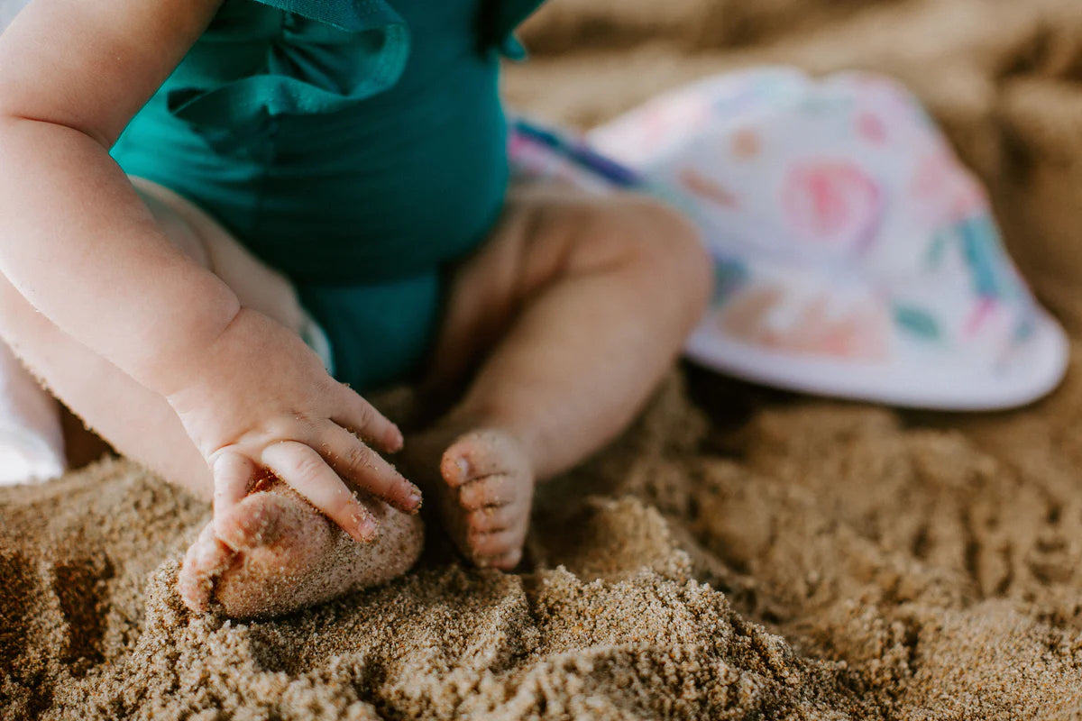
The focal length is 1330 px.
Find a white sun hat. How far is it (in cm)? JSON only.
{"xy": [828, 240], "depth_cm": 59.9}
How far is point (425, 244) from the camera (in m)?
0.469
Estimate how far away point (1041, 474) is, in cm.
49.5
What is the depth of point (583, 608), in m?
0.376
